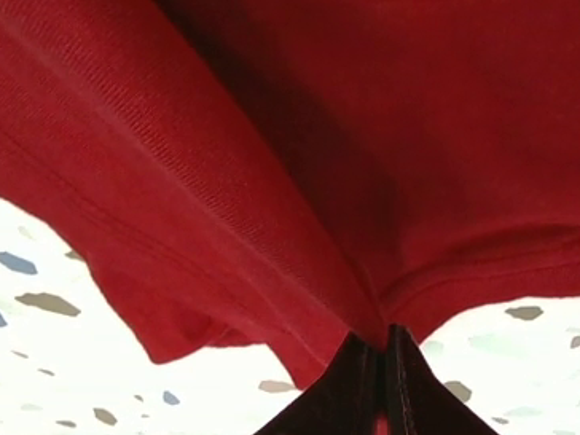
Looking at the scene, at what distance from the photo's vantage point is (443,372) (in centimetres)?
24.5

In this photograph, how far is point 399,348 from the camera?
119 millimetres

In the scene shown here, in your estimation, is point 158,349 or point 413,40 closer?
point 413,40

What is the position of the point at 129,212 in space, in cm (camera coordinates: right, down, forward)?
(-4.6, -0.1, 19.2)

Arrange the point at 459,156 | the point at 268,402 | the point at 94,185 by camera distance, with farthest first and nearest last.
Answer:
the point at 268,402, the point at 94,185, the point at 459,156

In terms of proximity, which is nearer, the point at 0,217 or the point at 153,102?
the point at 153,102

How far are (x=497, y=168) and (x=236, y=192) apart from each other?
0.068 metres

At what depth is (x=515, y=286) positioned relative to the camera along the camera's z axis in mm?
183

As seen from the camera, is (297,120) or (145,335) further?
(145,335)

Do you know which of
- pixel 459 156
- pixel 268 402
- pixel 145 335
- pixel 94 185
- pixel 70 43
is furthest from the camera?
pixel 268 402

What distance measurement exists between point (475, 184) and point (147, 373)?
19.6cm

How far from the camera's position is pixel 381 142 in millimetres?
163

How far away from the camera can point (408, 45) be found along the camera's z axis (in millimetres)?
142

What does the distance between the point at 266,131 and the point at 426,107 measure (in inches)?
1.61

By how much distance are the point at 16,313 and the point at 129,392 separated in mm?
69

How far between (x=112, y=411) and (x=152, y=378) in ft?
0.185

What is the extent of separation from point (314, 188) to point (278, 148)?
0.015m

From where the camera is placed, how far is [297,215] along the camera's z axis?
0.142 meters

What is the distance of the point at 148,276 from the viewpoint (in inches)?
8.16

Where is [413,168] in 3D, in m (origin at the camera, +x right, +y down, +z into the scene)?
(0.033, -0.013, 0.165)

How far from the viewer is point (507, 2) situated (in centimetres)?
12.9

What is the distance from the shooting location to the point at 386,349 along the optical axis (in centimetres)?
12.0

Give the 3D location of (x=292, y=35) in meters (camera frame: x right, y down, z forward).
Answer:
(0.001, -0.041, 0.148)
